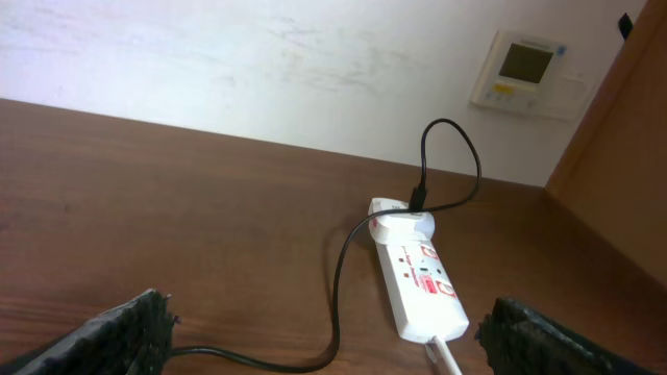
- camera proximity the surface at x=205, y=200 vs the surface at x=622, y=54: the surface at x=205, y=200
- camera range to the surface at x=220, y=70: 21.8 inches
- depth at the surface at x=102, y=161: 17.7 inches
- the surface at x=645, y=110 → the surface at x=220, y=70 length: 27.6 inches
